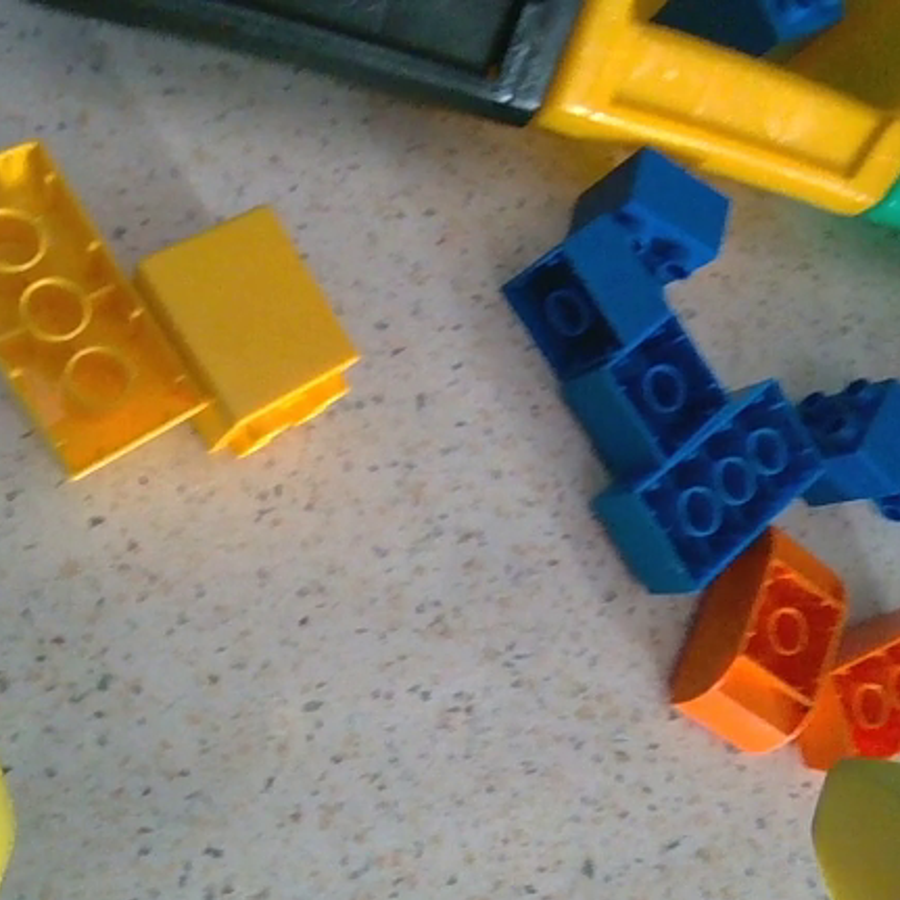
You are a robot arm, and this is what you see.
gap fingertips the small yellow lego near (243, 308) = 4 inches
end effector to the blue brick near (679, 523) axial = 5 inches
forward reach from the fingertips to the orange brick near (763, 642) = 5 inches
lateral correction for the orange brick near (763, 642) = Right
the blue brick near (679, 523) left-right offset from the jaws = 3 inches right
